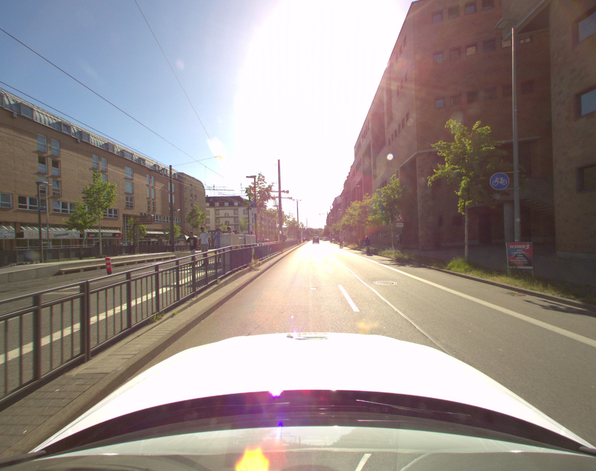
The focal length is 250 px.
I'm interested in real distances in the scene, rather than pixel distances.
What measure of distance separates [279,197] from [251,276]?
59.1 feet

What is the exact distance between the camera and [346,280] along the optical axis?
30.0ft

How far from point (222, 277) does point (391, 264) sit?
394 inches

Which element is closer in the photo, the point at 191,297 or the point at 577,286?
the point at 191,297

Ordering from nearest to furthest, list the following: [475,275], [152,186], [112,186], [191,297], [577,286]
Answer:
[191,297] < [577,286] < [475,275] < [112,186] < [152,186]

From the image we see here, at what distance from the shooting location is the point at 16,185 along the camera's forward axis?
101 ft

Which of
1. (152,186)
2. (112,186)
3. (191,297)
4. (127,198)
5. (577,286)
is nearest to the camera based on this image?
(191,297)

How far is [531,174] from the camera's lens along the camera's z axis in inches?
780

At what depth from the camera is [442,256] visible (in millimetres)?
16210

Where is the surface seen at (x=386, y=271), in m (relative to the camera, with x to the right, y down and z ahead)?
(4.02, 1.64, 11.35)

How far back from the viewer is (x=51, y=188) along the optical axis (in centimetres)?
3472

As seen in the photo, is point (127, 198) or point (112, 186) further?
point (127, 198)

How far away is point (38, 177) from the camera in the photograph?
109 feet

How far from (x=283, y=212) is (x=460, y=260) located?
67.1 feet

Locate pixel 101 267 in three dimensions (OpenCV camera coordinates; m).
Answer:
(-8.56, 1.37, 11.20)

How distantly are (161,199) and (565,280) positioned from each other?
6519 centimetres

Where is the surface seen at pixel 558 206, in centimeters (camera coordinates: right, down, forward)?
(1329, -145, 1254)

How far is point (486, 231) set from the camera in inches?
901

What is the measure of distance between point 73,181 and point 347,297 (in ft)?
156

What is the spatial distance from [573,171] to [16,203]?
1968 inches

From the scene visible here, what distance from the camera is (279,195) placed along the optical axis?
2680 centimetres

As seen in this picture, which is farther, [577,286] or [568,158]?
[568,158]

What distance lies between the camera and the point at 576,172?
13.6 m
